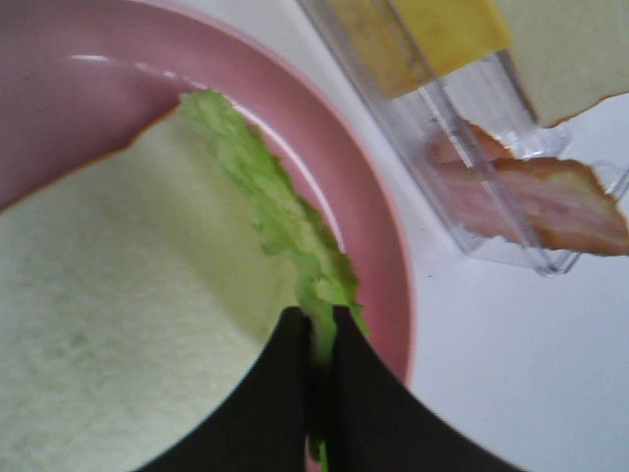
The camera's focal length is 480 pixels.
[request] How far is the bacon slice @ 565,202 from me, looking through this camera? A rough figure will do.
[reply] The camera is 18 cm from the bacon slice @ 565,202.
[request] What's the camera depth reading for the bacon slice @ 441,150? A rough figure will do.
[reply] Depth: 21 cm.
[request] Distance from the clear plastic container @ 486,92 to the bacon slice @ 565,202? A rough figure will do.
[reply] I'd say 11 cm.
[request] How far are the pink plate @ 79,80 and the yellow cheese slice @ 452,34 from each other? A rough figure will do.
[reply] Around 13 cm.
